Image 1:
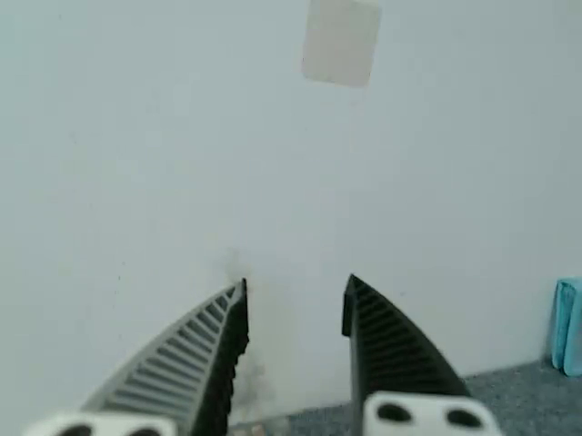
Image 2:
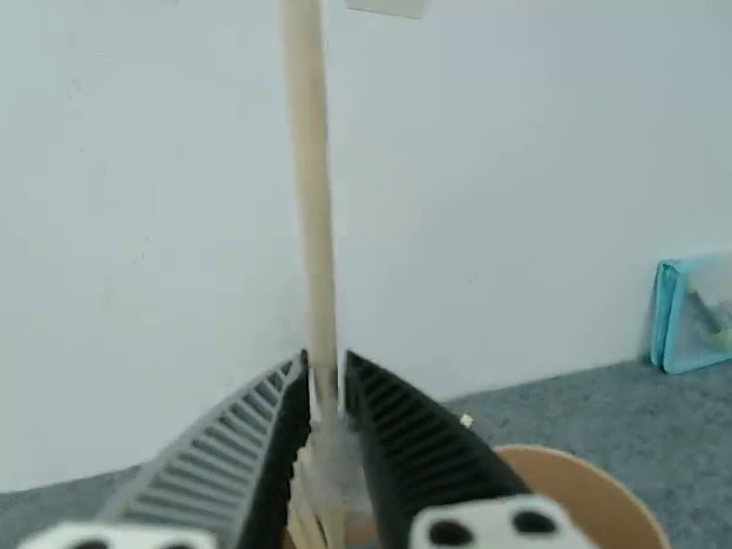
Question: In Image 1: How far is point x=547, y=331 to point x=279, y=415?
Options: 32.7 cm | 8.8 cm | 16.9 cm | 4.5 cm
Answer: 32.7 cm

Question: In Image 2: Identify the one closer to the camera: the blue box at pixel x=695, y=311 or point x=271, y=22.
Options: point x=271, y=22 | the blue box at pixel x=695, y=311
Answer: point x=271, y=22

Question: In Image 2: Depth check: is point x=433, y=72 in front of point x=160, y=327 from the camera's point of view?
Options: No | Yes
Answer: Yes

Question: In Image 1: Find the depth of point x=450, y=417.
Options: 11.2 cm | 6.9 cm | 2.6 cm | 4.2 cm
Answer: 6.9 cm

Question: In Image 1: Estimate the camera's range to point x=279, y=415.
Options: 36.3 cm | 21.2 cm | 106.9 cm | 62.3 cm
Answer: 36.3 cm

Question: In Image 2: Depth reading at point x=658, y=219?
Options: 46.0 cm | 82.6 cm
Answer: 46.0 cm

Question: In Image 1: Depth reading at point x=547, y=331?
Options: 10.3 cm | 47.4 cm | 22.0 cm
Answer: 47.4 cm

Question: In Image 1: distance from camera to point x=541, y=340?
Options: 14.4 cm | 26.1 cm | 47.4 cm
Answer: 47.4 cm

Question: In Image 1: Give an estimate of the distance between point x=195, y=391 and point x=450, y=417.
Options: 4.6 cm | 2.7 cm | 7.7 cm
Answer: 4.6 cm

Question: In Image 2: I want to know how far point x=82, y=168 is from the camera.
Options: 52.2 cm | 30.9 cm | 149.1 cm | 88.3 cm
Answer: 30.9 cm

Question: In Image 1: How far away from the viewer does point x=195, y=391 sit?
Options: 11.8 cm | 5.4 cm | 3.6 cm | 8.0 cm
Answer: 8.0 cm

